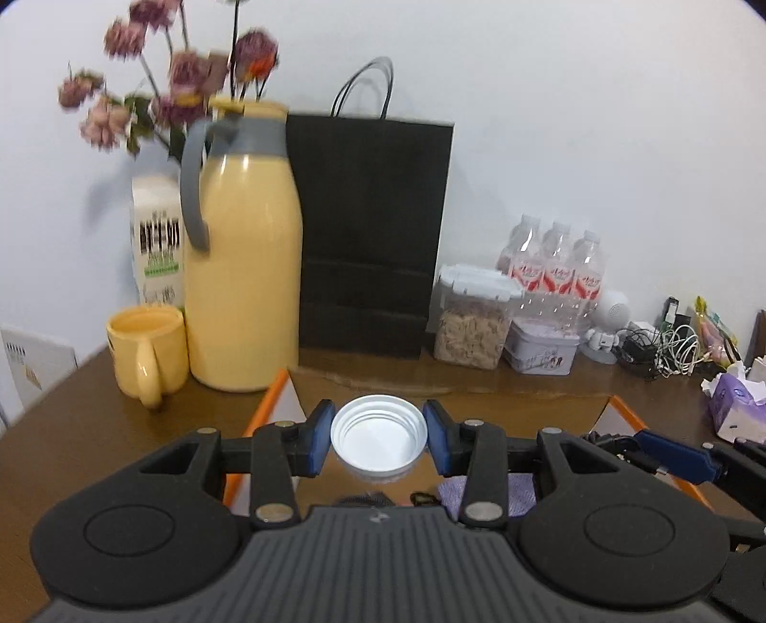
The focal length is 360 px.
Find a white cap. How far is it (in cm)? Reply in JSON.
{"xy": [467, 280], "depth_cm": 46.7}
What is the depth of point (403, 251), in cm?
46.7
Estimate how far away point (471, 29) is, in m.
0.44
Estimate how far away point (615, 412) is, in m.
0.29
